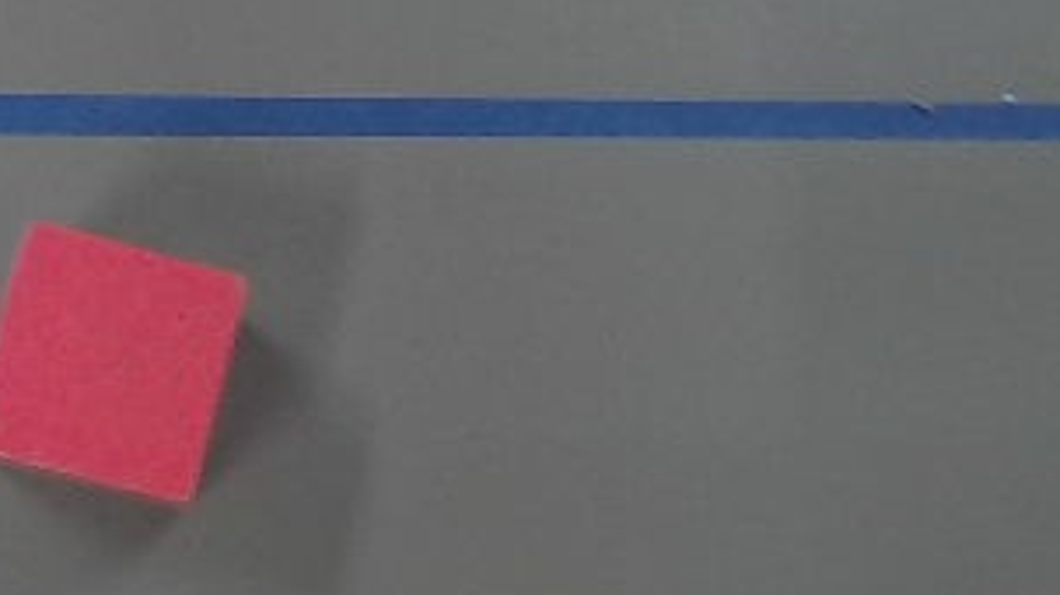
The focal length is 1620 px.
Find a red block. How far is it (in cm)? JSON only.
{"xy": [117, 334], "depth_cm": 34.7}
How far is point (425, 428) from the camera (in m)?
0.406
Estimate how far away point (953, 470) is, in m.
0.422
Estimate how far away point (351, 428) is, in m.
0.404
